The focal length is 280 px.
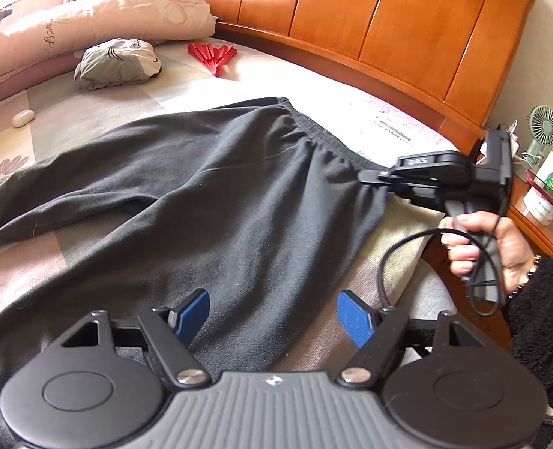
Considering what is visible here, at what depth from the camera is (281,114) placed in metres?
0.42

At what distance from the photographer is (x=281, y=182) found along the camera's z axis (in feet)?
1.07

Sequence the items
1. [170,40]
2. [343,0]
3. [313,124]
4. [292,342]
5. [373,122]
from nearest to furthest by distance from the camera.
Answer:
[292,342] < [313,124] < [373,122] < [343,0] < [170,40]

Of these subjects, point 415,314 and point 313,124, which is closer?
point 415,314

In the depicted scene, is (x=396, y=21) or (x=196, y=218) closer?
(x=196, y=218)

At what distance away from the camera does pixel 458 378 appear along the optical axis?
0.05 meters

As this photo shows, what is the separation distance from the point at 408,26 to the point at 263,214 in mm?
644

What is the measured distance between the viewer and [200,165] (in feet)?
1.07

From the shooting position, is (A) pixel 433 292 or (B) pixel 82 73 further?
(B) pixel 82 73

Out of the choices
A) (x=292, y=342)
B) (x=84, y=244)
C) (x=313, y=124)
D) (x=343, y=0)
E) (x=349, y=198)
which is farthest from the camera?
(x=343, y=0)

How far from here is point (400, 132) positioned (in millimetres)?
512

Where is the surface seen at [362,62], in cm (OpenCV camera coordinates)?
(23.3, -44.0, 64.4)

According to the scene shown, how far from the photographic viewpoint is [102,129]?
365 mm

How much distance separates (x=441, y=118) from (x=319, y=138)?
0.41 m

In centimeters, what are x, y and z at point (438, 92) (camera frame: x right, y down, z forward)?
(39.9, -32.6, 54.9)

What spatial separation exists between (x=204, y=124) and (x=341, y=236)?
245 mm

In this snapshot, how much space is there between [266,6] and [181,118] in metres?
0.71

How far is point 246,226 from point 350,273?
113 mm

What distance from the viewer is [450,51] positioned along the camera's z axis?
47.8 centimetres

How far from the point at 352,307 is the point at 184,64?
2.404ft

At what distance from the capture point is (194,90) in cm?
50.5

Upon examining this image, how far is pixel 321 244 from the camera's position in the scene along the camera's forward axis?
0.28 m

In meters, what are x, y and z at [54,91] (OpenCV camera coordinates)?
(-0.539, -0.329, 0.463)
